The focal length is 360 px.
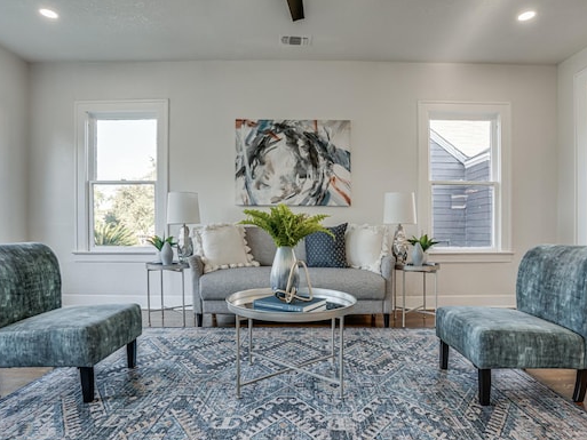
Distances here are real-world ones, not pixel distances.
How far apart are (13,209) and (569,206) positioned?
19.6ft

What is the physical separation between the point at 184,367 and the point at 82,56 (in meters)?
3.54

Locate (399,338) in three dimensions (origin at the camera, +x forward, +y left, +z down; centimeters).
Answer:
(282, -85, 95)

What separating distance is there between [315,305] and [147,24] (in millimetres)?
2984

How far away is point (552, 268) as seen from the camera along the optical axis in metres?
2.00

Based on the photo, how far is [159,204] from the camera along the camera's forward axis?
401 cm

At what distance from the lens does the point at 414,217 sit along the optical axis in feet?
11.4

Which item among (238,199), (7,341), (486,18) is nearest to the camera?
(7,341)

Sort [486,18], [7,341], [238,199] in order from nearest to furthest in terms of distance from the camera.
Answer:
[7,341] < [486,18] < [238,199]

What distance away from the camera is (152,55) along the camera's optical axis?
12.7ft

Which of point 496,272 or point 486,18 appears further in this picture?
point 496,272

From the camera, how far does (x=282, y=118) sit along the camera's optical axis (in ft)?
13.1

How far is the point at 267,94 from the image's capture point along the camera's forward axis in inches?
157

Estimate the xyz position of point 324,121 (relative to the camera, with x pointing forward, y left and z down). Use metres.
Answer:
(3.96, -0.35, -1.09)

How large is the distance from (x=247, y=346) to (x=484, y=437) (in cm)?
163

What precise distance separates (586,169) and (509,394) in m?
2.88

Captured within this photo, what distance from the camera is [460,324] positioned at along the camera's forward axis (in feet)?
6.43

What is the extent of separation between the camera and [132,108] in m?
4.02

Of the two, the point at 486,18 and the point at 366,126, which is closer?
the point at 486,18

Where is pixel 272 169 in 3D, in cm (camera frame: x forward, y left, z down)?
(395, 23, -55)

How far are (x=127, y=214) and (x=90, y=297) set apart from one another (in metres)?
1.02

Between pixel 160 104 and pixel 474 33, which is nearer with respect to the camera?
pixel 474 33

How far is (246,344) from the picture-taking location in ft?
8.82
